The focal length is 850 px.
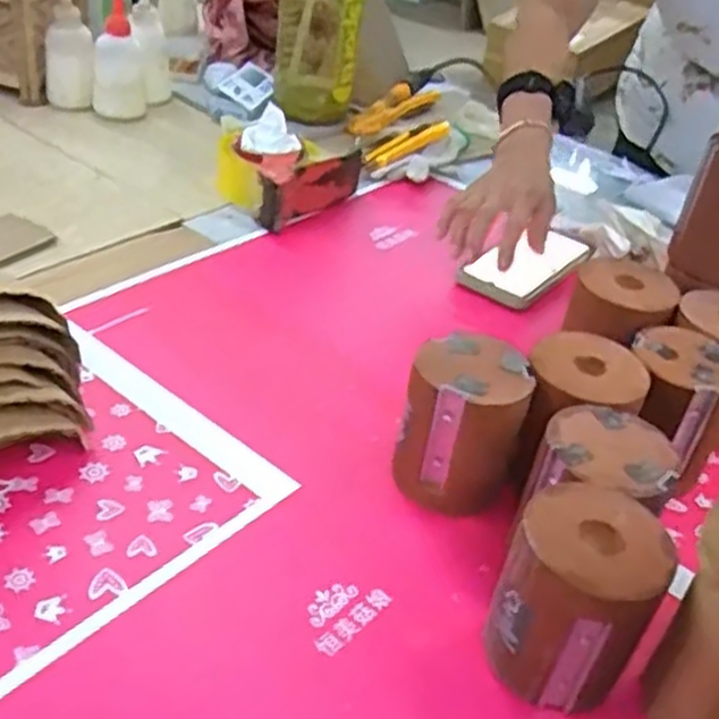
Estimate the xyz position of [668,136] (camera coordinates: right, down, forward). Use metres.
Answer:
(0.373, -0.269, 1.037)

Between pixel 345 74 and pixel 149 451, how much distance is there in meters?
0.613

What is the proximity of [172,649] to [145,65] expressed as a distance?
0.789m

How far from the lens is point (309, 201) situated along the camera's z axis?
0.881m

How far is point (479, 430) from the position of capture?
1.766ft

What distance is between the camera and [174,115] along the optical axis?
1074mm

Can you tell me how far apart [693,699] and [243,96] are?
87.1 centimetres

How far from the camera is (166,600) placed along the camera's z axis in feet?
1.602

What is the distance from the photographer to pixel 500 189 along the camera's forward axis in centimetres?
80.4

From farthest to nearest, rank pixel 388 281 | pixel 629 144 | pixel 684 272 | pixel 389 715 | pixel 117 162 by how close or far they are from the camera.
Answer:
pixel 629 144
pixel 117 162
pixel 388 281
pixel 684 272
pixel 389 715

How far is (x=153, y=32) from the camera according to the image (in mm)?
1033

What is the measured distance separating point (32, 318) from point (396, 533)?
0.272 metres

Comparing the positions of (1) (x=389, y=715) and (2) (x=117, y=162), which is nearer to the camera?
(1) (x=389, y=715)

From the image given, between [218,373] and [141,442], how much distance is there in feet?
0.540

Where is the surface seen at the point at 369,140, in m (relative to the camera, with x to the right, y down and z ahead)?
(0.012, -0.271, 1.054)

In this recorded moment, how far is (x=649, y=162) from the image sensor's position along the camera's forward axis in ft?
3.612

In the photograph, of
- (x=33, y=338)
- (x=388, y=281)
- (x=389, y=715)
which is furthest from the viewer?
(x=388, y=281)

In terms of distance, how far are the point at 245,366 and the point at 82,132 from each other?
17.29 inches

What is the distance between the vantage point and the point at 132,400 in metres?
0.630

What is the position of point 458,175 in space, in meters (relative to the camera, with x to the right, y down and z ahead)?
(0.118, -0.218, 1.013)

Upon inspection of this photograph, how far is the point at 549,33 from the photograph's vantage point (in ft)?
3.015

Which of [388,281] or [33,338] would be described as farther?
[388,281]
